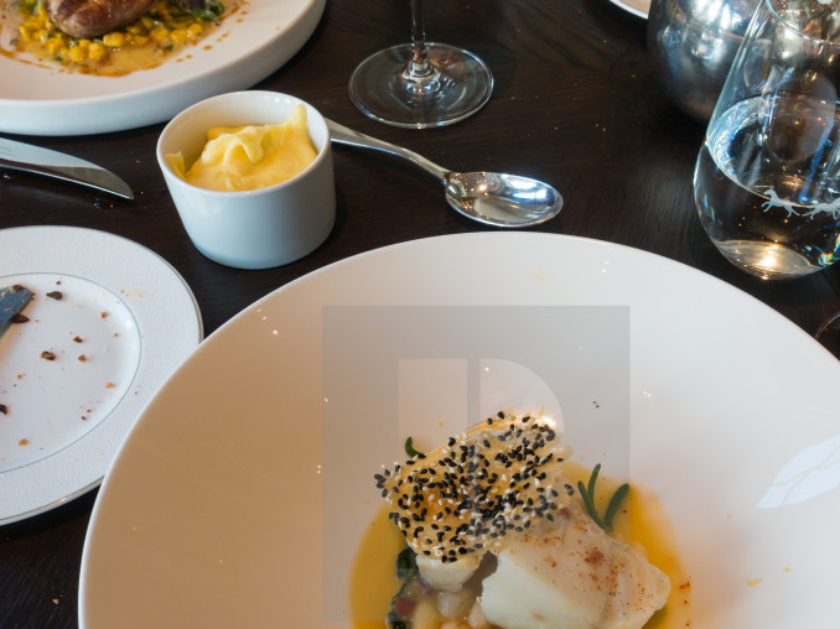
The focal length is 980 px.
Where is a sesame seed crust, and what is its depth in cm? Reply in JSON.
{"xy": [477, 487], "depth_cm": 35.1}
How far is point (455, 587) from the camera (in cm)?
37.2
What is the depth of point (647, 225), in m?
0.488
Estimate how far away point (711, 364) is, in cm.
37.2
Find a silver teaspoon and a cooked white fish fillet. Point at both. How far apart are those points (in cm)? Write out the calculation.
Silver teaspoon: at (472, 186), depth: about 49.7 cm
Cooked white fish fillet: at (573, 587), depth: about 33.9 cm
Offset across the image: about 18.3 cm
Depth offset = 49.7 - 33.9 = 15.8 cm
Straight-line distance = sqrt(offset across the image^2 + depth offset^2) = sqrt(18.3^2 + 15.8^2) = 24.2 cm
